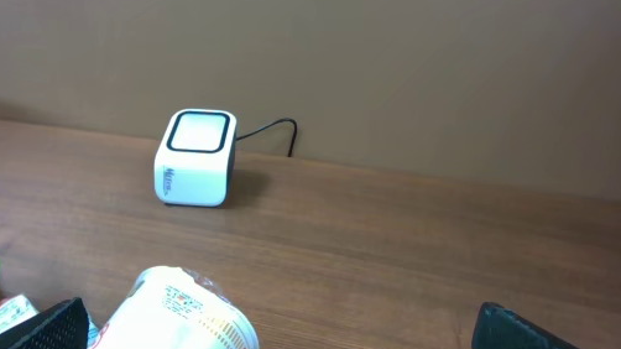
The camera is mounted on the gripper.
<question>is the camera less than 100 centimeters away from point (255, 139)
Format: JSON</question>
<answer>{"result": true}</answer>
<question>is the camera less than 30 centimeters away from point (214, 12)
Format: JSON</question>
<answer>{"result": false}</answer>
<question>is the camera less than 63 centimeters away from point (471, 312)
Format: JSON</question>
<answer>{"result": true}</answer>
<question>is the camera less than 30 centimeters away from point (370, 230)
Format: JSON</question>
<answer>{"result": false}</answer>
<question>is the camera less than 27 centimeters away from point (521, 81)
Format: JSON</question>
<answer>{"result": false}</answer>
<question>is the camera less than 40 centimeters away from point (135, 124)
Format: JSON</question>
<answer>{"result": false}</answer>
